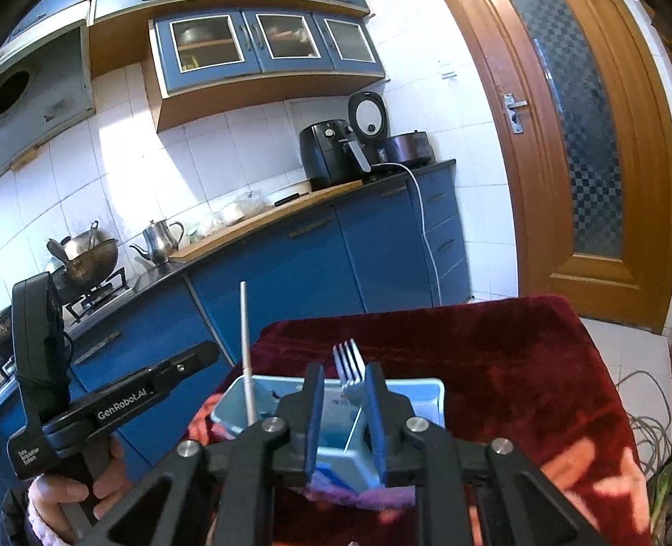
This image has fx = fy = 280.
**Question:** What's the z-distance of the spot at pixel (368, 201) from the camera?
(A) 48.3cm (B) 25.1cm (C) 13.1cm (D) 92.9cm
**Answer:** (D) 92.9cm

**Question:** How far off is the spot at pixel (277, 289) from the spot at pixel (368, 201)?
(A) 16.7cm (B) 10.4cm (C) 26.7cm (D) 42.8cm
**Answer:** (D) 42.8cm

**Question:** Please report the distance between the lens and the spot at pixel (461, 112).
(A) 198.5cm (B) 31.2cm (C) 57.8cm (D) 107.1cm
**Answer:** (D) 107.1cm

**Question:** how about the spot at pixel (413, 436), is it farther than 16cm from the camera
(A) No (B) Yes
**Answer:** (A) No

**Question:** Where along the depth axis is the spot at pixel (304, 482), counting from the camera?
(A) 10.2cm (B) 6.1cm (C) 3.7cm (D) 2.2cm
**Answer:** (B) 6.1cm

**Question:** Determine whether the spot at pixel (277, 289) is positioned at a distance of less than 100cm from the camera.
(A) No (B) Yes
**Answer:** (B) Yes

